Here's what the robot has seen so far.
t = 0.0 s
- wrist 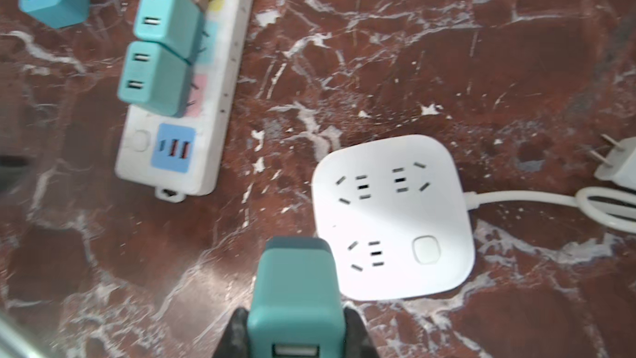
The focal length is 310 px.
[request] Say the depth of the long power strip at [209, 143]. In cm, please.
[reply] Somewhere near 24.7cm.
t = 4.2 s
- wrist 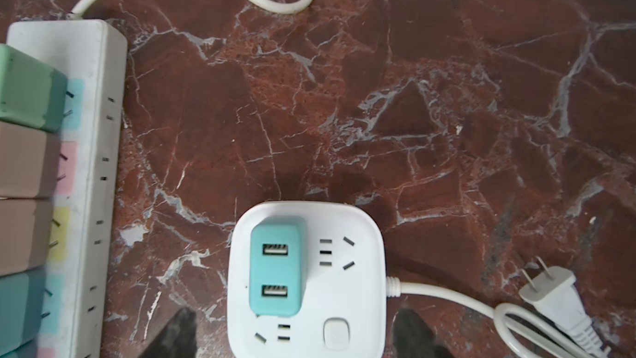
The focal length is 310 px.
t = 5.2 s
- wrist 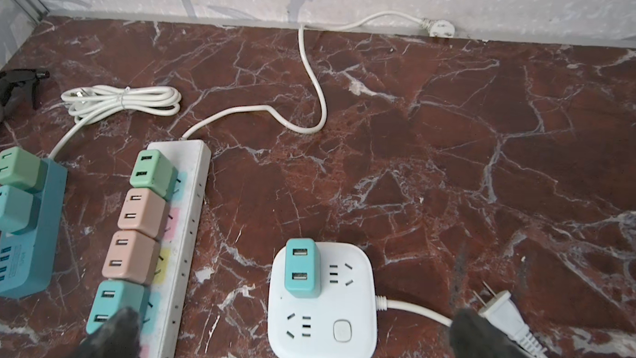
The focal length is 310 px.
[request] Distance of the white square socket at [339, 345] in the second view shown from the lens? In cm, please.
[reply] 18.8cm from the camera.
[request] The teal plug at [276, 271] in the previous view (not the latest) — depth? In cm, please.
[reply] Depth: 15.2cm.
